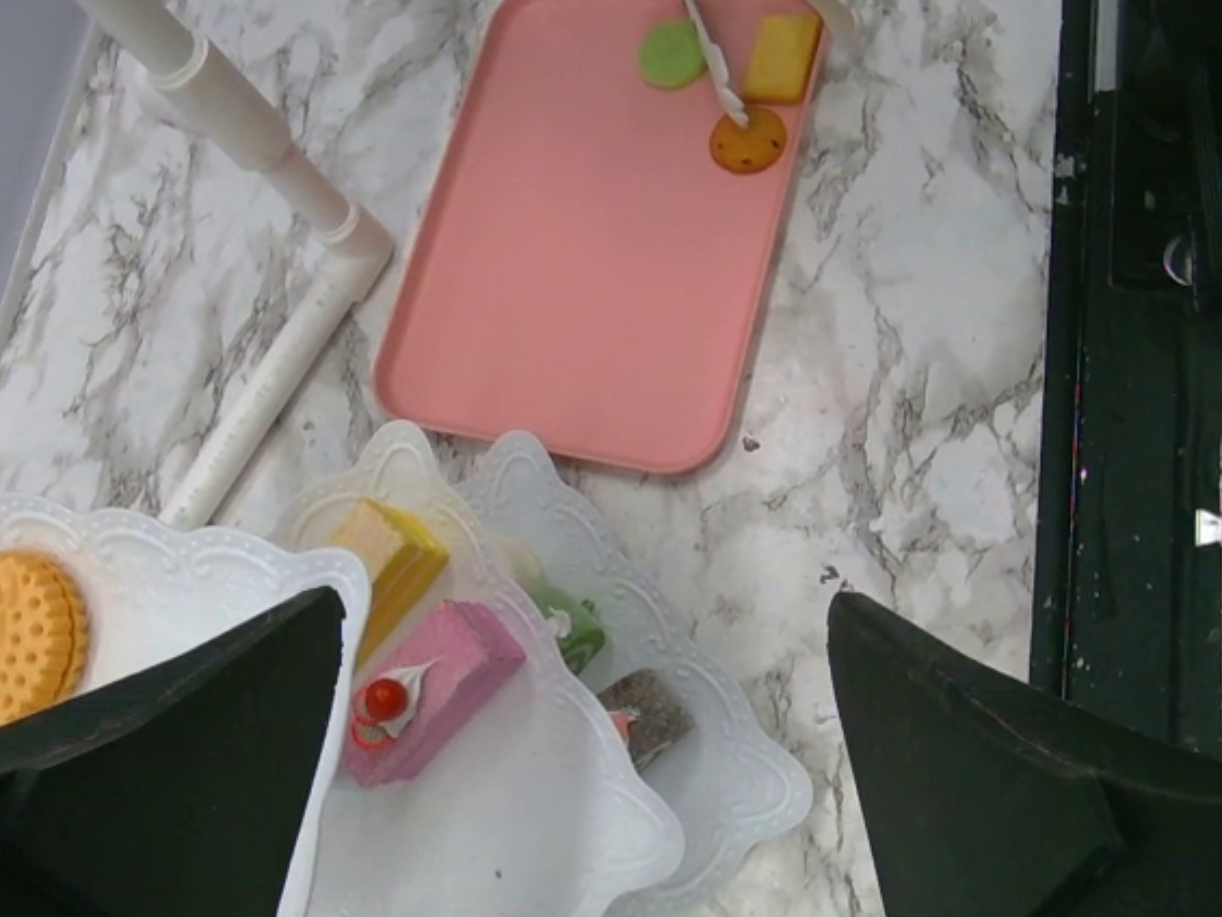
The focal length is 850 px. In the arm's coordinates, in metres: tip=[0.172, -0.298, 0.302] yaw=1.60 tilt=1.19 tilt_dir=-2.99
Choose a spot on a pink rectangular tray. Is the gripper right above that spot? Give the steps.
Pink rectangular tray: pixel (587, 277)
Going straight down, the gripper lands at: (775, 707)
Offset right in the image ≈ -0.095 m
Offset up in the image ≈ 0.245 m
Image right, in the arm's axes = (cos(yaw), sin(yaw)) = (cos(1.60), sin(1.60)) = (-0.029, 1.000)
Image up, in the arm's axes = (-sin(yaw), cos(yaw)) = (-1.000, -0.029)
Move = offset right × image right + offset up × image up = -0.095 × (-0.029, 1.000) + 0.245 × (-1.000, -0.029) = (-0.242, -0.102) m
Target = tip + move = (0.172, -0.298) + (-0.242, -0.102) = (-0.070, -0.400) m
Distance to move = √((-0.242)² + (-0.102)²) = 0.263 m
Lined up (within 0.02 m)? 0.263 ≥ 0.02, so no
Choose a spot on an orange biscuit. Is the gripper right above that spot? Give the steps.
Orange biscuit: pixel (5, 634)
Going straight down, the gripper lands at: (775, 707)
Offset right in the image ≈ -0.160 m
Offset up in the image ≈ 0.004 m
Image right, in the arm's axes = (cos(yaw), sin(yaw)) = (cos(1.60), sin(1.60)) = (-0.029, 1.000)
Image up, in the arm's axes = (-sin(yaw), cos(yaw)) = (-1.000, -0.029)
Move = offset right × image right + offset up × image up = -0.160 × (-0.029, 1.000) + 0.004 × (-1.000, -0.029) = (0.001, -0.160) m
Target = tip + move = (0.172, -0.298) + (0.001, -0.160) = (0.173, -0.458) m
Distance to move = √(0.001² + (-0.160)²) = 0.160 m
Lined up (within 0.02 m)? 0.160 ≥ 0.02, so no
